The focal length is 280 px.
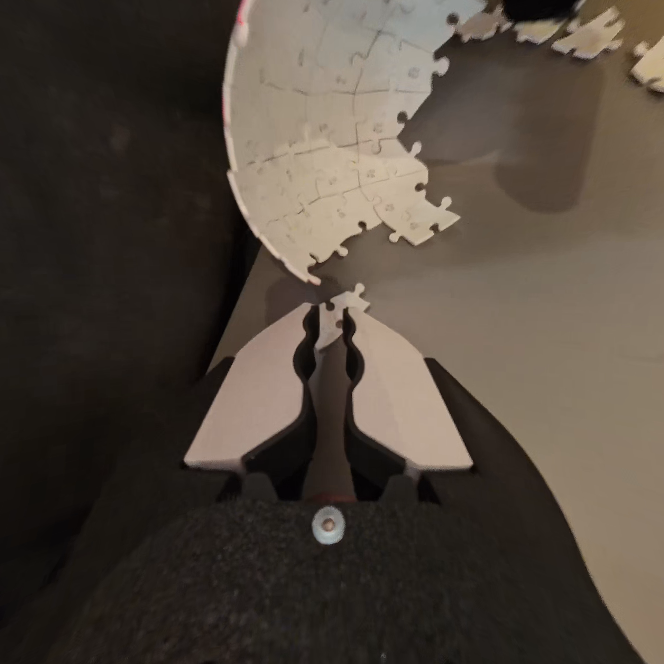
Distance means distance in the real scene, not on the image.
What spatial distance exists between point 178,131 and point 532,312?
20.7 cm

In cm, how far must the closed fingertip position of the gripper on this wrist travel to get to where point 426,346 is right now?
5.7

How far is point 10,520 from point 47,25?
18.6cm

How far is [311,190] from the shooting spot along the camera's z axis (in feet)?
0.490

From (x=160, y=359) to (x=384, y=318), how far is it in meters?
0.128

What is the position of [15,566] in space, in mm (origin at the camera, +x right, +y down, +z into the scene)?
(-127, 94, 112)

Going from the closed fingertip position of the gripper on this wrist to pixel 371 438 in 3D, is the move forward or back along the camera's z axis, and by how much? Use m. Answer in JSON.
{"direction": "back", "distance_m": 0.075}

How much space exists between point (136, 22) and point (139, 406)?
0.176 m

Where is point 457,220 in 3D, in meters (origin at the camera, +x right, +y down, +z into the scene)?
(0.076, -0.067, 0.168)

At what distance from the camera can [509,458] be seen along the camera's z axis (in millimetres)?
64

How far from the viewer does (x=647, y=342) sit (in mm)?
132

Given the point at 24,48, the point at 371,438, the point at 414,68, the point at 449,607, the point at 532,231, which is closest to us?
the point at 449,607

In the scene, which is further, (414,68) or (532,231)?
(532,231)

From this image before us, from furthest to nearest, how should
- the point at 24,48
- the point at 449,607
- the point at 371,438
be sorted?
1. the point at 24,48
2. the point at 371,438
3. the point at 449,607

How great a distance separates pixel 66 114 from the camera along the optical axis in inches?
4.35

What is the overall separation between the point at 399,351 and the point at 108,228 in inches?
5.54

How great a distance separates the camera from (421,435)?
0.226 feet

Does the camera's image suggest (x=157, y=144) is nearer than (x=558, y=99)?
Yes

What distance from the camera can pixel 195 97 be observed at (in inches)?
5.76

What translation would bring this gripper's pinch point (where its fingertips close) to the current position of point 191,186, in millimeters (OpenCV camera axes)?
(-78, -71, 13)

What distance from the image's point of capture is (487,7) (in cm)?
20.5

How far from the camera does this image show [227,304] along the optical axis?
18.5 centimetres

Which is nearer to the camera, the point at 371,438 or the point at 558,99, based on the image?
the point at 371,438

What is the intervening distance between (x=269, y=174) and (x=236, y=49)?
45 mm

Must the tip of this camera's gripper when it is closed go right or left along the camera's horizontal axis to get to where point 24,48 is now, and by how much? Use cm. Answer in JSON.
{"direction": "left", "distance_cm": 10.9}

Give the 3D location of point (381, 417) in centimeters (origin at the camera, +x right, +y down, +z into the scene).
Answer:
(1.3, 2.3, 7.4)

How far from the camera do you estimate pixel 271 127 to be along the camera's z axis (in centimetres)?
11.4
